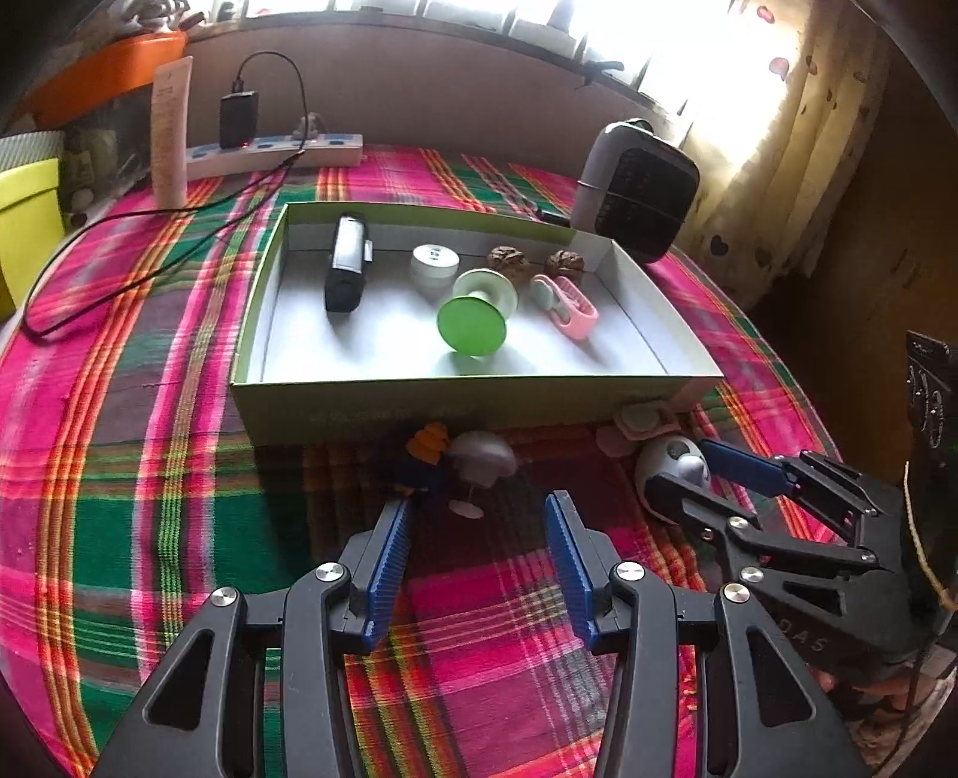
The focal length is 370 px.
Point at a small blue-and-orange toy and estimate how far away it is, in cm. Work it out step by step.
Pixel: (426, 456)
Edges: (417, 492), (426, 424)
Size in pixels = √((426 − 417)² + (492 − 424)²) = 69 px
Actual size ≈ 2.4 cm
Distance from the camera = focal length × actual size / size in pixels = 370 × 2.4 / 69 = 12.9 cm
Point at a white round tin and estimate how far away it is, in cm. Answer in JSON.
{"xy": [436, 262], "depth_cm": 19.3}
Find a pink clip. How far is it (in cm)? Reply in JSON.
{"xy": [569, 304], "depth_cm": 20.8}
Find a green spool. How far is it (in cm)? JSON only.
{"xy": [476, 310], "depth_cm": 16.7}
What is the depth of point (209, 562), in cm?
9.2
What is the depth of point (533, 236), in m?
0.241
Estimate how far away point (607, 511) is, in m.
0.149
